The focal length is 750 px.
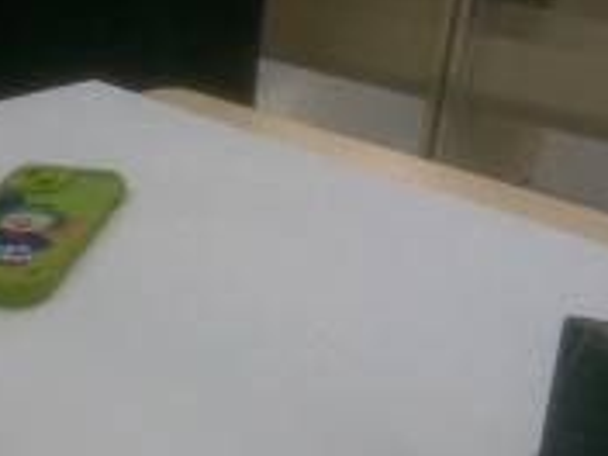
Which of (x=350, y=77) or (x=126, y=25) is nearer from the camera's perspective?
(x=126, y=25)

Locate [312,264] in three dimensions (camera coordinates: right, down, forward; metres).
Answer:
(0.003, 0.019, 0.401)

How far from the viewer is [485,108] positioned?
6.122 feet

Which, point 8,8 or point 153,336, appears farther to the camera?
point 8,8

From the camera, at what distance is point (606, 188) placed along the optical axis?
1.77m

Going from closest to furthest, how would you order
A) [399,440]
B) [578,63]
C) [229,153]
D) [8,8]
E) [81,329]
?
[399,440] → [81,329] → [229,153] → [8,8] → [578,63]

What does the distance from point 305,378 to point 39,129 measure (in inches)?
13.75

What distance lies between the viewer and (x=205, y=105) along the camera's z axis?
0.70 meters

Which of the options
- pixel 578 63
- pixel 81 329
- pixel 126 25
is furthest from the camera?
pixel 578 63

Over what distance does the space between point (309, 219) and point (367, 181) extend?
7.6 centimetres

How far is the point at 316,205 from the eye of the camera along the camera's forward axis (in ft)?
1.54

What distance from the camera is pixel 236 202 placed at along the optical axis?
0.47 meters

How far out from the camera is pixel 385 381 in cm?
31.2

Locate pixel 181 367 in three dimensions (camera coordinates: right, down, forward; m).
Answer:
(-0.051, 0.058, 0.307)

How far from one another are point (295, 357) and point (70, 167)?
229 mm

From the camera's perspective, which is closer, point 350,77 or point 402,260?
point 402,260

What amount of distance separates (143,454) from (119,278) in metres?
0.13

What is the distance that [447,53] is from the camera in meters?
1.85

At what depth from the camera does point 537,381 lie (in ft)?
1.06

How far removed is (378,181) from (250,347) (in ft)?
0.71

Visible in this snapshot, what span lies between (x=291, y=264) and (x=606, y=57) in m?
1.45

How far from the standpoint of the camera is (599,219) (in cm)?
52.2

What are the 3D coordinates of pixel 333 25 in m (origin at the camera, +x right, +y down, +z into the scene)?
(0.063, -0.514, 2.025)
